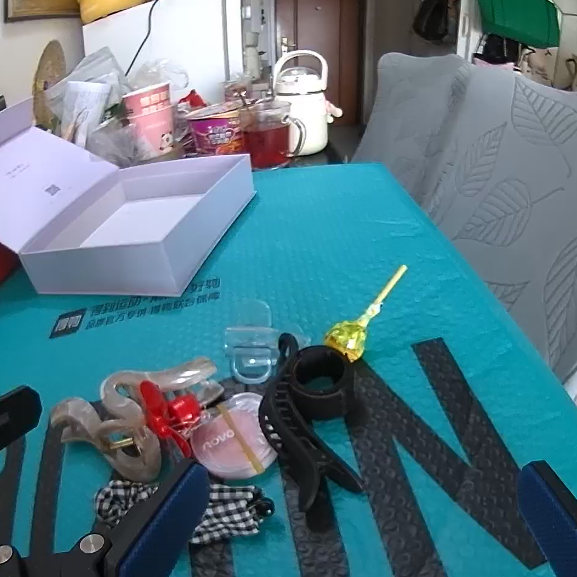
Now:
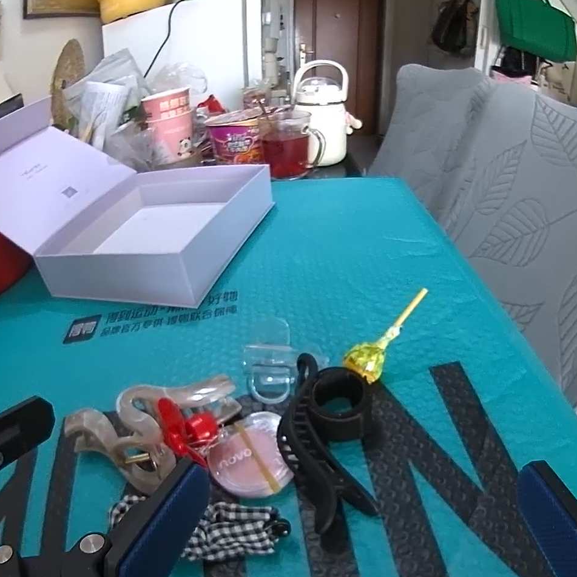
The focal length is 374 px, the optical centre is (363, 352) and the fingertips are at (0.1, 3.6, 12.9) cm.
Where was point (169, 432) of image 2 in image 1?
[152, 415]
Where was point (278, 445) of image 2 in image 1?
[260, 424]
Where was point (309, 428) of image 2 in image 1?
[290, 406]
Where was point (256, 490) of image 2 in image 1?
[240, 471]
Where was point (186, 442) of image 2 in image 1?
[169, 424]
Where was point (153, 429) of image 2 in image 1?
[137, 414]
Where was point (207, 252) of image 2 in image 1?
[189, 241]
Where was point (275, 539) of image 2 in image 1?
[259, 519]
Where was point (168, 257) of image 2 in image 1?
[149, 247]
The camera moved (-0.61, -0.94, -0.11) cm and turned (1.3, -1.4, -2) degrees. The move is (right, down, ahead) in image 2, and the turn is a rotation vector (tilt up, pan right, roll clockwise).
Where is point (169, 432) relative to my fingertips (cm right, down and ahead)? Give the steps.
In image 1: (152, 415)
Lens distortion: too large to triangulate
Estimated depth ~ 18.4 cm
Right of the camera ~ -10.7 cm
Down from the camera ~ 4.4 cm
Offset = (right, down, depth) - fingertips = (-10.7, 4.4, 18.4) - (0.1, 3.6, 12.9) = (-10.8, 0.8, 5.5) cm
Between the fingers? no
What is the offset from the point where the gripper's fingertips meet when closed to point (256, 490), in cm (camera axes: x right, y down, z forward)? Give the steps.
In image 1: (240, 471)
Lens distortion: too large to triangulate
Estimated depth ~ 18.8 cm
Right of the camera ~ -5.8 cm
Down from the camera ~ 7.5 cm
Offset = (right, down, depth) - fingertips = (-5.8, 7.5, 18.8) - (0.1, 3.6, 12.9) = (-5.9, 3.9, 5.9) cm
Between the fingers? no
